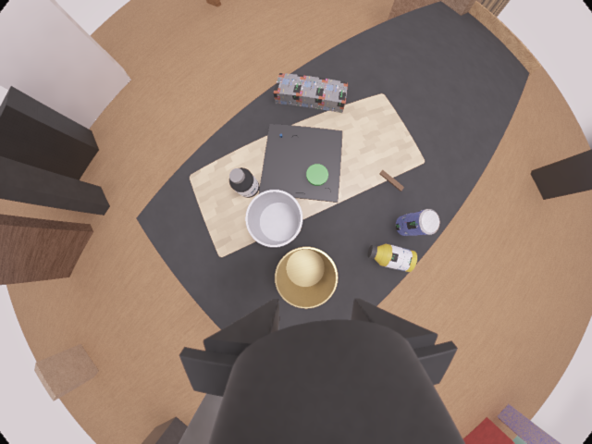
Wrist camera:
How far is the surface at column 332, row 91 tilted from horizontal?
approximately 0°

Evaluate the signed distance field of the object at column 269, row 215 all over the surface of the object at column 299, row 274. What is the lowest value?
approximately 0.6 in

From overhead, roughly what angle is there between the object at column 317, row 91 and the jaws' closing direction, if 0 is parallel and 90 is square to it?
approximately 10°

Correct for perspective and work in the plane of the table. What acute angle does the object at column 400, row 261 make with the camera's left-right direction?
approximately 15°

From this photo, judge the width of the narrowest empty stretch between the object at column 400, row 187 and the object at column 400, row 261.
approximately 5.7 in

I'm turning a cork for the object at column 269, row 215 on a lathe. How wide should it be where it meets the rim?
approximately 4.2 in

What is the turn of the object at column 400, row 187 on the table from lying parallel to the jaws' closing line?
approximately 37°

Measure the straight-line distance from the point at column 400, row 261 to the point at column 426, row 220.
approximately 4.8 in

